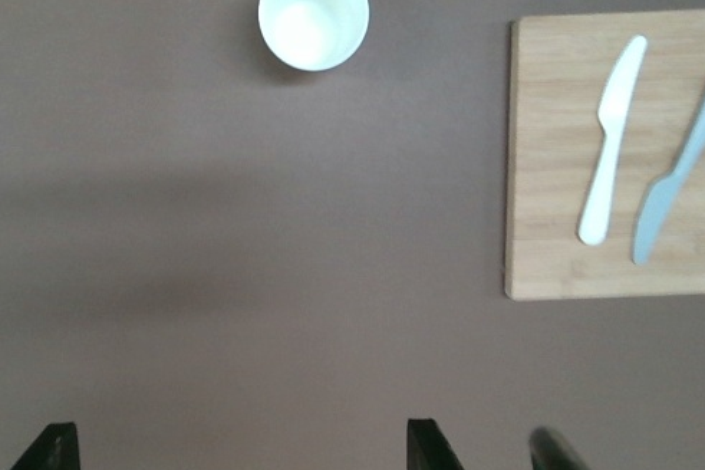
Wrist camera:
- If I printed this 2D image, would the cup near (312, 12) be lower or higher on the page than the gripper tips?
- Higher.
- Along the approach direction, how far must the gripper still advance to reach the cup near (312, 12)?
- 0.312 m.
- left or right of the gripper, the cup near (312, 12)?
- Right.
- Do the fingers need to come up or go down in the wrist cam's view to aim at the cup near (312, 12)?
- Up.
